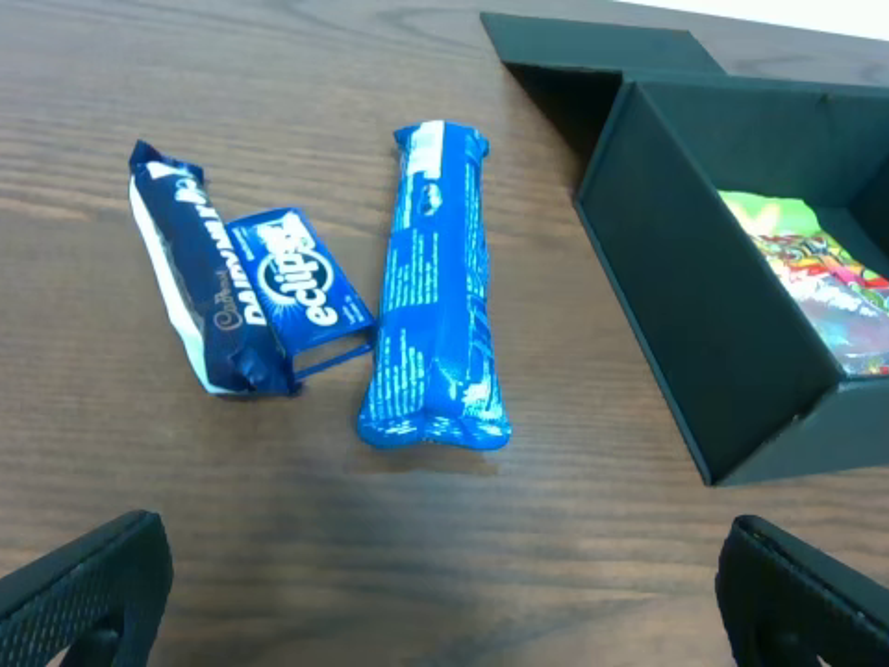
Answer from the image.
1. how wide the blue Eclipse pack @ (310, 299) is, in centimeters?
3.7 centimeters.
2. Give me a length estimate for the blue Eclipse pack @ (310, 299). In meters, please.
0.077 meters.
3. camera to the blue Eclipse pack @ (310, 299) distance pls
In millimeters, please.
248 millimeters.
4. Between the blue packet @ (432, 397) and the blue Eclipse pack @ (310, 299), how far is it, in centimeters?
6.8 centimeters.
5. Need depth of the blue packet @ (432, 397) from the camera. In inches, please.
8.7 inches.
